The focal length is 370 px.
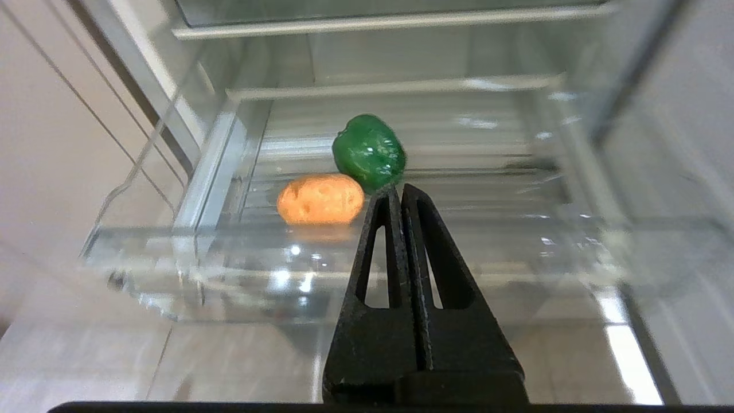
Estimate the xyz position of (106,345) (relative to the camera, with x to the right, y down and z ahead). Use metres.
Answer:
(-0.853, 0.461, 1.216)

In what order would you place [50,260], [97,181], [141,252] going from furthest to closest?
[50,260], [97,181], [141,252]

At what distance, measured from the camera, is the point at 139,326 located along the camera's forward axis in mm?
1251

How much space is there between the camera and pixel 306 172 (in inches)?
21.95

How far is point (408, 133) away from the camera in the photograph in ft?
1.744

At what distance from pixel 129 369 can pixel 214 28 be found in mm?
1183

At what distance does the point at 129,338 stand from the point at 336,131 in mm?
1152

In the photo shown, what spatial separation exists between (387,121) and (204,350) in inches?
40.71

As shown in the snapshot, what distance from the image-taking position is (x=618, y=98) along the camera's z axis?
380 millimetres

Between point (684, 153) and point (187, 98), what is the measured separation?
0.522 m

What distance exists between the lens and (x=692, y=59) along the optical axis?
0.285m

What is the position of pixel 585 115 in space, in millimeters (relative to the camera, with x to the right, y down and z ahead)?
(260, -107, 437)

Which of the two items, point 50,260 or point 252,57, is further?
point 50,260

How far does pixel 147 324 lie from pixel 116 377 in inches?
6.74

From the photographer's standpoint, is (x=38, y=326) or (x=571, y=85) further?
(x=38, y=326)

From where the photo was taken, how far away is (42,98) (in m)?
0.490

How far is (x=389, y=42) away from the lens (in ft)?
1.772

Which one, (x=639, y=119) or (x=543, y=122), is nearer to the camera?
(x=639, y=119)

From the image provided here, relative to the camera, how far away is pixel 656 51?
32.3 cm

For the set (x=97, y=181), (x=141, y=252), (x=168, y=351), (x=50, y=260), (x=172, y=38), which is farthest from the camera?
(x=168, y=351)

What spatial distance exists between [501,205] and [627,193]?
16.1cm

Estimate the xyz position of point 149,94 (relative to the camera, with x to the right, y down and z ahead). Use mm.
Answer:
(-267, -137, 459)

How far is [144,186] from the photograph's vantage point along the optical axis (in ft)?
1.148
